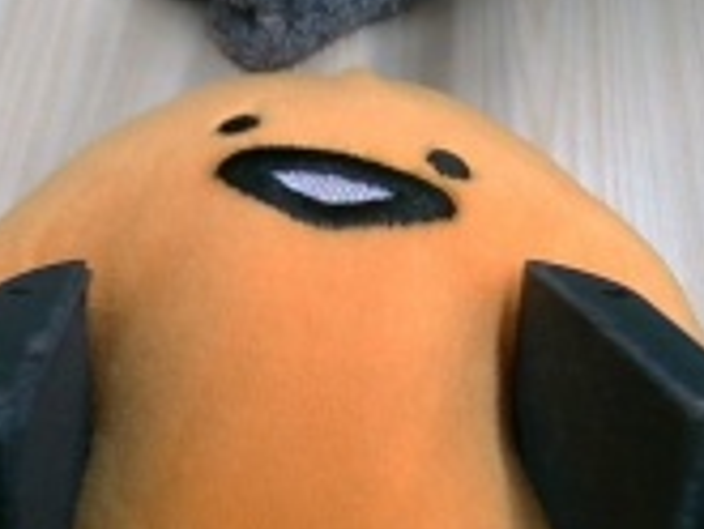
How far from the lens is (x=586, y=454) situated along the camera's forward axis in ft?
0.28

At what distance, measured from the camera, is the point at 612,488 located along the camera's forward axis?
0.08 meters

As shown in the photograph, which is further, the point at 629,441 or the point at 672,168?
the point at 672,168

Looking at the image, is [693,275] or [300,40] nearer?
[693,275]

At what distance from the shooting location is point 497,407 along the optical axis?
9.8 centimetres

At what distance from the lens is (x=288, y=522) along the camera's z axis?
0.08 meters

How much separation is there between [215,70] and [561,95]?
95 mm

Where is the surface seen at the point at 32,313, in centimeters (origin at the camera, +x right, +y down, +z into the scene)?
(-3.0, 0.5, 8.2)

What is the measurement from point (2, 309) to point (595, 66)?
223 millimetres

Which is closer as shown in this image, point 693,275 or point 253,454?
point 253,454

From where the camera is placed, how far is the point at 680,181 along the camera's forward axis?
0.819ft

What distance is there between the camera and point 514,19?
28.3 centimetres

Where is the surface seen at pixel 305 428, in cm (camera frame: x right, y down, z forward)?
(-0.5, 1.5, 8.6)

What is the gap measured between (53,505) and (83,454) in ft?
0.04

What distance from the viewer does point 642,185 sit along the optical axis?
24.8 centimetres

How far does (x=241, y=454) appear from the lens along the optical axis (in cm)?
8.4

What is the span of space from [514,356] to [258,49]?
16.6 cm
